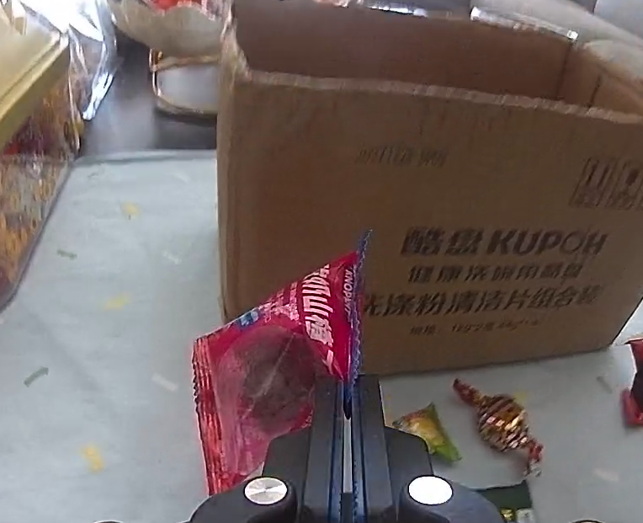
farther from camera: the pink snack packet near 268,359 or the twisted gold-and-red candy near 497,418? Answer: the twisted gold-and-red candy
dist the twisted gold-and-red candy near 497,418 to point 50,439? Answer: 0.208 meters
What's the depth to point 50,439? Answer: 0.205 meters
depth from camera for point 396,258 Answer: 0.201 meters
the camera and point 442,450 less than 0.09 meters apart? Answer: no
